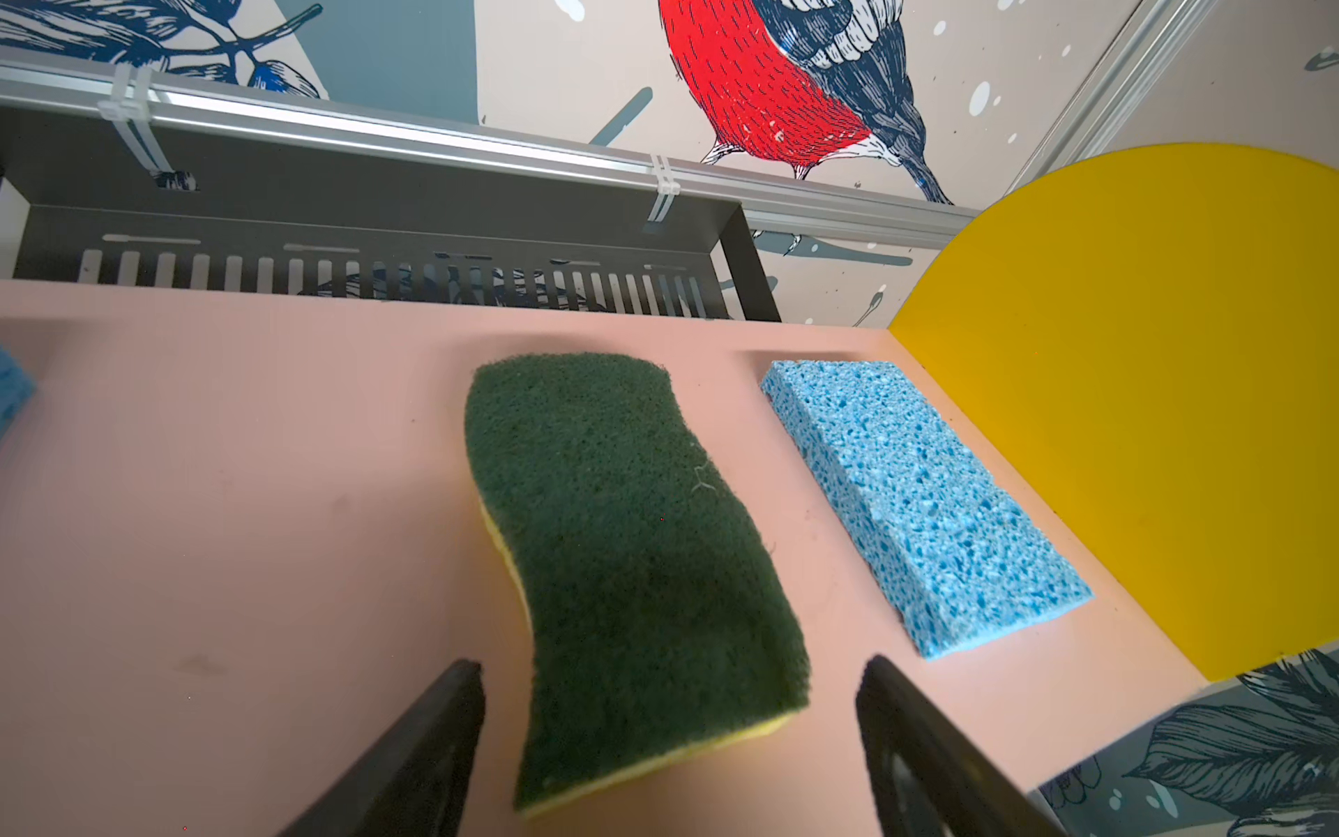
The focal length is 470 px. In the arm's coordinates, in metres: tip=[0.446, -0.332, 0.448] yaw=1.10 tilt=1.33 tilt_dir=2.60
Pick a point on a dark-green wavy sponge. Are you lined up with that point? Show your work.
Dark-green wavy sponge: at (623, 543)
Where the gripper would land if lowered vertically: (663, 680)
Gap right in the image ≈ -0.010 m
Gap up in the image ≈ 0.027 m
Image right, in the arm's axes = (cos(yaw), sin(yaw)) = (cos(1.10), sin(1.10)) = (0.454, 0.891)
Image up, in the arm's axes = (-sin(yaw), cos(yaw)) = (-0.891, 0.454)
Move = gap right × image right + gap up × image up = -0.010 × (0.454, 0.891) + 0.027 × (-0.891, 0.454) = (-0.029, 0.003) m
Target = tip + move = (0.446, -0.332) + (-0.029, 0.003) = (0.417, -0.329) m
Distance to move = √((-0.029)² + 0.003²) = 0.029 m
Lined up (within 0.02 m)? 0.029 ≥ 0.02, so no
